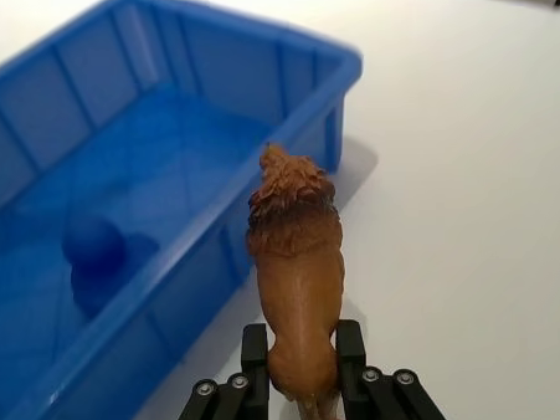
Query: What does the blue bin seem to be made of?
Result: Plastic
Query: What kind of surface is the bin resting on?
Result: A plain white surface
Query: What is the distance between the camera and the surface at [427, 54] (cm)? Number only.
Result: 37.4
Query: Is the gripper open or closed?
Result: The gripper is closed around a brown, animal-like figurine.
Query: depth check: the box @ [241, 21] vs the spot @ [292, 245], which is farther
Result: box
